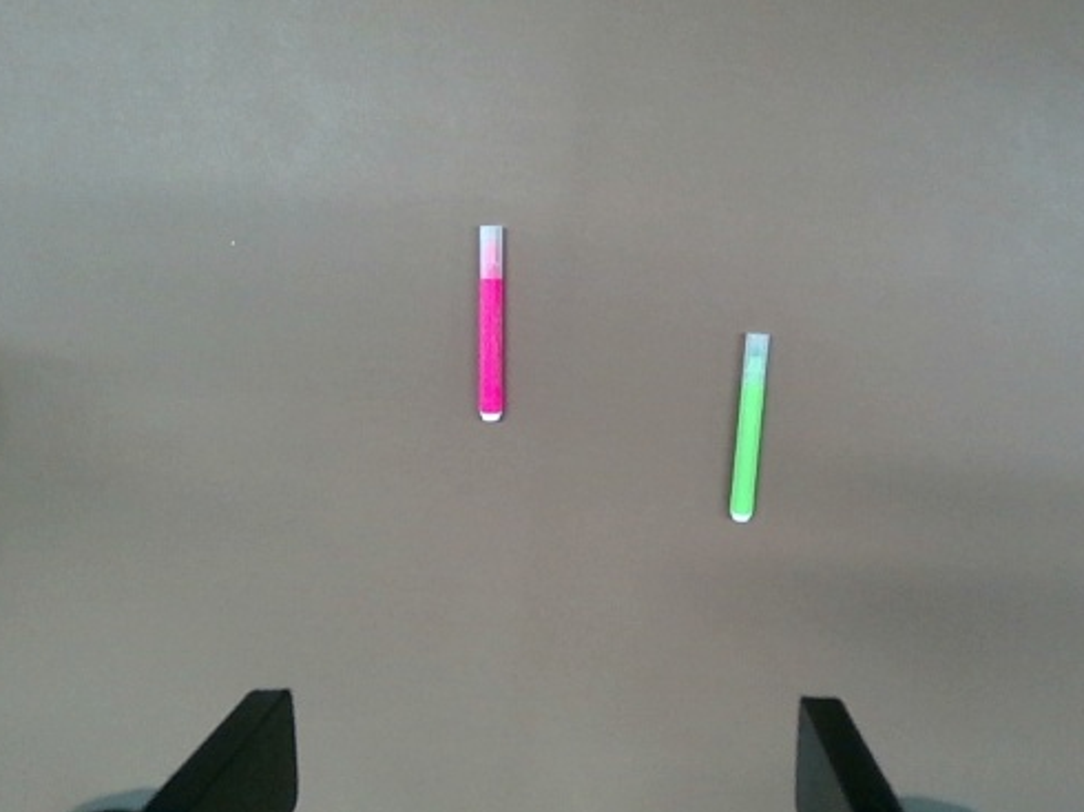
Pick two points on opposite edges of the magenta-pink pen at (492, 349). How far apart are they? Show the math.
True span ≈ 13.3 cm
Endpoints: (492, 226), (492, 421)
Span in pixels = 421 - 226 = 195 px
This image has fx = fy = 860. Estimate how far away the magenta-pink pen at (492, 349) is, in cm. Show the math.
Depth = focal length * true span / span in pixels = 860 * 13.3 / 195 = 58.7 cm
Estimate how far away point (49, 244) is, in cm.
58.4
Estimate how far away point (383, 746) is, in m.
0.646
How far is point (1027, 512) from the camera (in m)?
0.610
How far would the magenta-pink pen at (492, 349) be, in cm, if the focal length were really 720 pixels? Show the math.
Depth = focal length * true span / span in pixels = 720 * 13.3 / 195 = 49.1 cm
